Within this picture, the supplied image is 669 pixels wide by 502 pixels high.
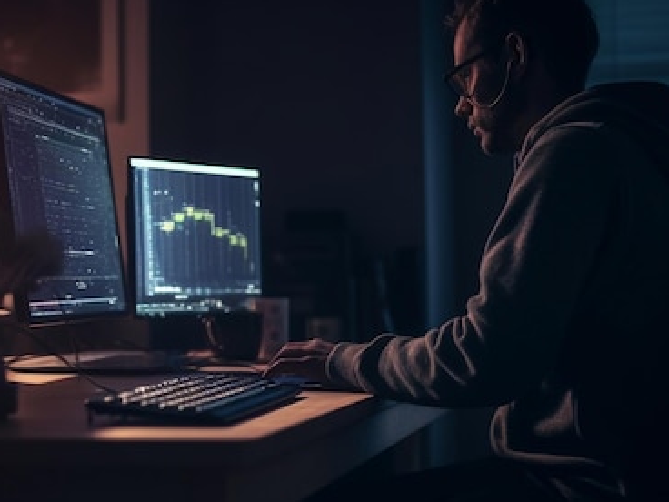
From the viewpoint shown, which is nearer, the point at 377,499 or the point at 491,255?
the point at 491,255

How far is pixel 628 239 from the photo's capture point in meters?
1.49

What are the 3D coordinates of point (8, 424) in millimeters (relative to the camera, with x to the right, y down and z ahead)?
(-354, 188, 1227)

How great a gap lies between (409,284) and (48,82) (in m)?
1.16

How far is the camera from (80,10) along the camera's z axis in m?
3.13

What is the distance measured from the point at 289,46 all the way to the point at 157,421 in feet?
6.64

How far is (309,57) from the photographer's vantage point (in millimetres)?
3096

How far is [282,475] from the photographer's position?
1.26 metres

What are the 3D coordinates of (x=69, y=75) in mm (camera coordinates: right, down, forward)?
(-729, -484, 3148)

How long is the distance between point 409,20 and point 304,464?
1.89 metres

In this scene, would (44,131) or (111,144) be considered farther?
(111,144)

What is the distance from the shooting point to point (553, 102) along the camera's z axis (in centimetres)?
184

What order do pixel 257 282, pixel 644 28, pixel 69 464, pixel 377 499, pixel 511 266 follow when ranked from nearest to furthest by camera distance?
1. pixel 69 464
2. pixel 511 266
3. pixel 377 499
4. pixel 257 282
5. pixel 644 28

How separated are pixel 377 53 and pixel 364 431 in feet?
5.31

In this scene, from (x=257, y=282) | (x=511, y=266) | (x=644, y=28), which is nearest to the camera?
(x=511, y=266)

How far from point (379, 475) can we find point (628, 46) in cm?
151

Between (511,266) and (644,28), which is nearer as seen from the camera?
(511,266)

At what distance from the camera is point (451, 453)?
3.29 metres

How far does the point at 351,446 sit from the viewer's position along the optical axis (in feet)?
5.12

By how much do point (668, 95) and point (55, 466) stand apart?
1054mm

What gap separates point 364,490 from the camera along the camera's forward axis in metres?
1.91

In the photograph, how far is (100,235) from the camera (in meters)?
2.15

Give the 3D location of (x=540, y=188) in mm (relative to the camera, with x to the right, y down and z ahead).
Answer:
(260, -79, 1472)
